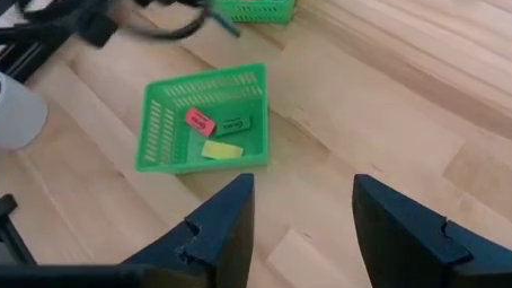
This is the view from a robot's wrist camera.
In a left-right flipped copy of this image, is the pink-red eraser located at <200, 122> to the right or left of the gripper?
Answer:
Right.
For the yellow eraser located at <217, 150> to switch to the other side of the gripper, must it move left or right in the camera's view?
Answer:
Right.
